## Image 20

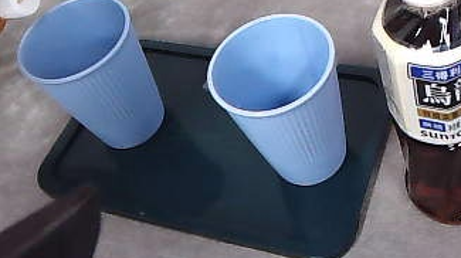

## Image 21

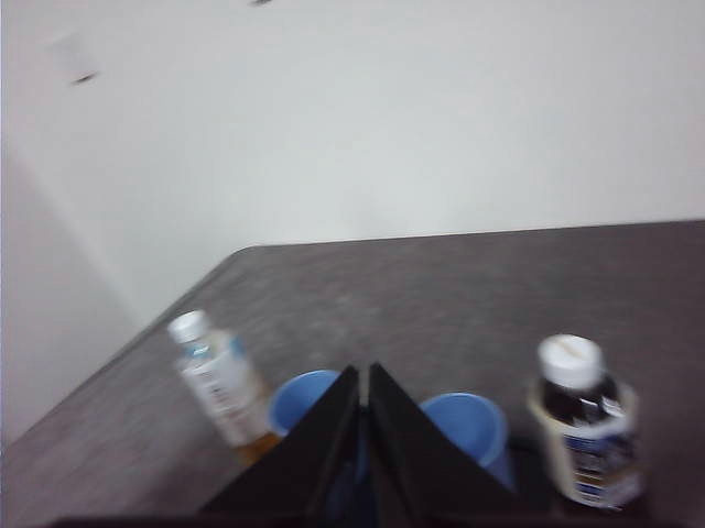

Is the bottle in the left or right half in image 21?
left
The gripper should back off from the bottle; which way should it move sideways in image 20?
left
